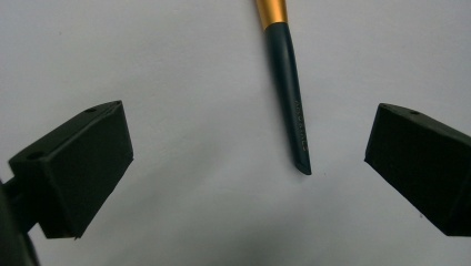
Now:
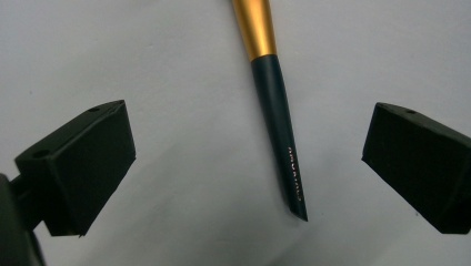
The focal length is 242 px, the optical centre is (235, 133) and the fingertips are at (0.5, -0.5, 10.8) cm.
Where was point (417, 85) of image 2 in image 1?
[409, 71]
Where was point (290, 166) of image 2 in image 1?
[296, 118]
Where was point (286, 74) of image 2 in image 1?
[295, 45]
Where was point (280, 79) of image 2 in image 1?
[290, 46]
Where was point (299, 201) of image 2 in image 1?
[304, 151]
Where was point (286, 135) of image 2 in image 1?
[293, 89]
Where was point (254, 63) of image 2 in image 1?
[268, 31]
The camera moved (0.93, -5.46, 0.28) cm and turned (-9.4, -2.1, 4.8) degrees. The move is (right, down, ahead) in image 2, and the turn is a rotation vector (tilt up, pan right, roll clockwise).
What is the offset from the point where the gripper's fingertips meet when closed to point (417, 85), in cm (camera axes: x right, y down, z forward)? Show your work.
Match in image 1: (409, 71)
Lens distortion: small
With the camera's turn undone = (409, 71) rotated by (9.4, 2.1, -4.8) degrees = (427, 7)
Parallax in y = 7 - 85 = -78 px
Pixels from centre = 7 - 133 = -126 px
Depth = (focal length * move down - pixels from centre * move ahead) / parallax = (242 * (-5.46) - (-126) * 0.28) / (-78) = (-1321.32 - (-35.28)) / (-78) = -1286.04 / (-78) = 16.5 cm
Right of the camera = (x - centre x) * depth / focal length = (417 - 235) * 16.5 / 242 = 12.4 cm
Down from the camera = (y - centre y) * depth / focal length = (85 - 133) * 16.5 / 242 = -3.3 cm
Offset = (right, down, depth) - fingertips = (12.4, -3.3, 16.5) - (0.5, -0.5, 10.8) = (11.9, -2.8, 5.7) cm
If I closed now, would that point be between the fingertips? no
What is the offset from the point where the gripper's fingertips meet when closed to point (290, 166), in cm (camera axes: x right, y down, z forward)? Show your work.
Match in image 1: (296, 118)
Lens distortion: small
With the camera's turn undone = (296, 118) rotated by (9.4, 2.1, -4.8) degrees = (304, 71)
Parallax in y = 71 - 166 = -95 px
Pixels from centre = 71 - 133 = -62 px
Depth = (focal length * move down - pixels from centre * move ahead) / parallax = (242 * (-5.46) - (-62) * 0.28) / (-95) = (-1321.32 - (-17.36)) / (-95) = -1303.96 / (-95) = 13.7 cm
Right of the camera = (x - centre x) * depth / focal length = (290 - 235) * 13.7 / 242 = 3.1 cm
Down from the camera = (y - centre y) * depth / focal length = (166 - 133) * 13.7 / 242 = 1.9 cm
Offset = (right, down, depth) - fingertips = (3.1, 1.9, 13.7) - (0.5, -0.5, 10.8) = (2.6, 2.4, 2.9) cm
If I closed now, would that point be between the fingertips? no
